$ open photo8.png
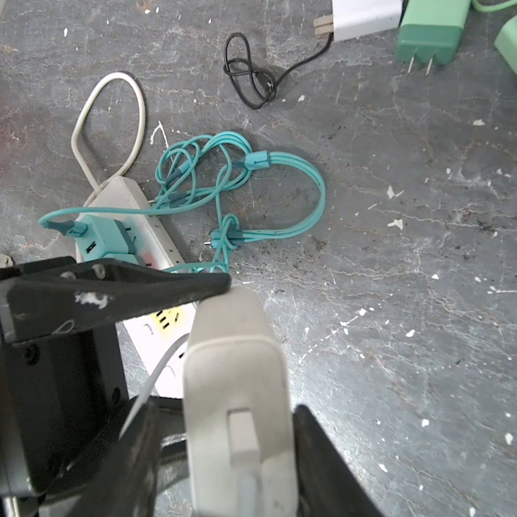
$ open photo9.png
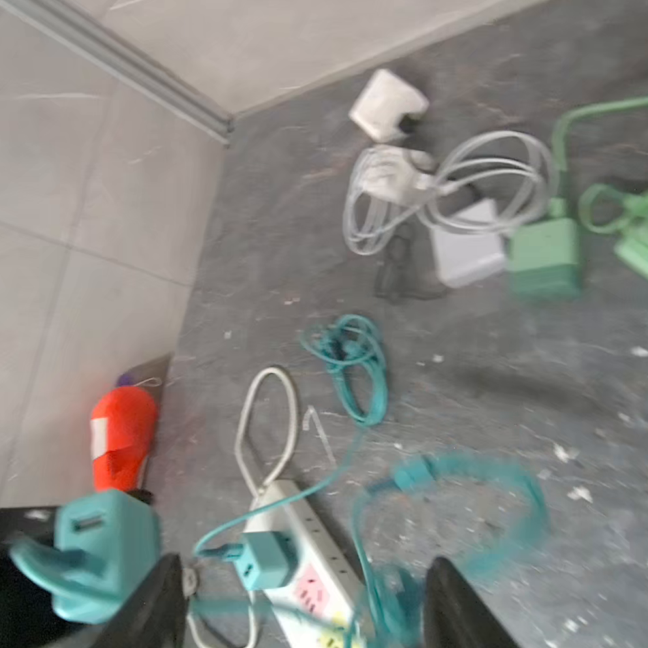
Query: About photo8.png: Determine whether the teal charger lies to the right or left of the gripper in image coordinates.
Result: left
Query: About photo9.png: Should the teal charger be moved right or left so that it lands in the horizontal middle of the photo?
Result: right
